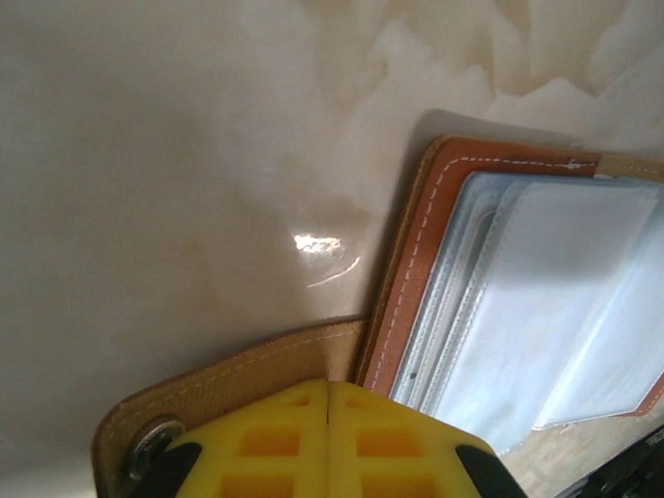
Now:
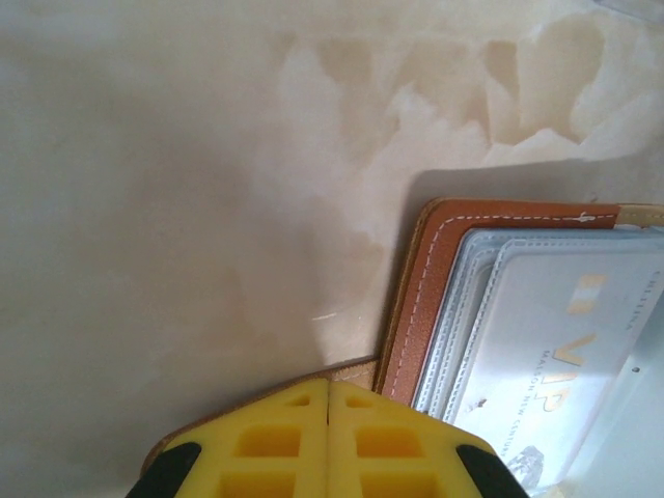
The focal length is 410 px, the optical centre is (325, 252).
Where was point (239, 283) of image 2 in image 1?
[202, 252]
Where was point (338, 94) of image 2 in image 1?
[313, 29]
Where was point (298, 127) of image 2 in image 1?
[264, 68]
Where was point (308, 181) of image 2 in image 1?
[279, 134]
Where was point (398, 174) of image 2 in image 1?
[387, 128]
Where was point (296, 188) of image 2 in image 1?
[265, 142]
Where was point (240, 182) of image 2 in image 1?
[196, 134]
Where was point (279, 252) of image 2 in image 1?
[248, 217]
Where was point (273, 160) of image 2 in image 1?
[235, 108]
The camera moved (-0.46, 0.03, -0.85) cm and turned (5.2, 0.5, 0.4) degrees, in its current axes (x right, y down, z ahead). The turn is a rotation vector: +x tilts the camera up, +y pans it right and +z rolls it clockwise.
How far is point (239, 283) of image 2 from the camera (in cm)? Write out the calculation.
Match in image 1: (202, 252)
Lens distortion: small
With the camera's turn undone = (202, 252) rotated by (-5.2, -0.5, -0.4) degrees = (198, 290)
Shift in x = 198 − 239 = -41 px
Pixels from centre = 198 − 325 = -127 px
Depth = (focal length × move right − pixels from centre × move ahead) / shift = (410 × (-0.46) − (-127) × (-0.85)) / (-41) = (-188.6 − 107.95) / (-41) = -296.55 / (-41) = 7.2 cm
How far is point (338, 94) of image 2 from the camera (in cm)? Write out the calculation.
Match in image 1: (313, 29)
Lens distortion: small
With the camera's turn undone = (313, 29) rotated by (-5.2, -0.5, -0.4) degrees = (309, 75)
Shift in x = 309 − 338 = -29 px
Pixels from centre = 309 − 325 = -16 px
Depth = (focal length × move right − pixels from centre × move ahead) / shift = (410 × (-0.46) − (-16) × (-0.85)) / (-29) = (-188.6 − 13.6) / (-29) = -202.2 / (-29) = 7.0 cm
